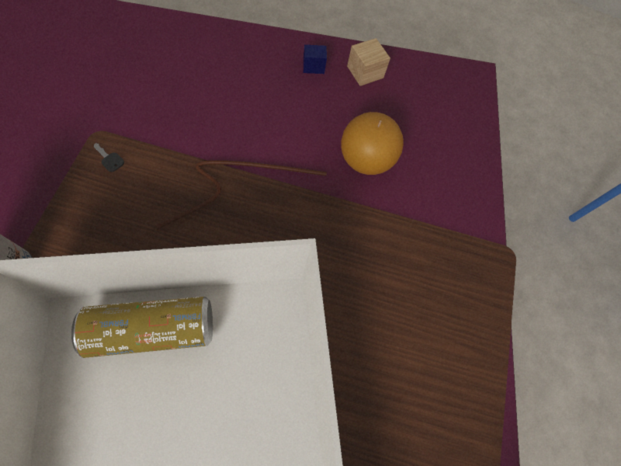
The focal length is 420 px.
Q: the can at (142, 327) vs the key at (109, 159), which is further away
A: the key
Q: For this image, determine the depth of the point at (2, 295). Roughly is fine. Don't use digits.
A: thirty-nine centimetres
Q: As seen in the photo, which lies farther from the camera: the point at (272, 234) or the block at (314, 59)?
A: the block at (314, 59)
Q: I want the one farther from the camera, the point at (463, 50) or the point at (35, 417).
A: the point at (463, 50)
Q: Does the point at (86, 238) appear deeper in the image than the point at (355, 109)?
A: no
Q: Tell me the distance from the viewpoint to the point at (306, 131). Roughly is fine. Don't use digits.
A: sixty centimetres
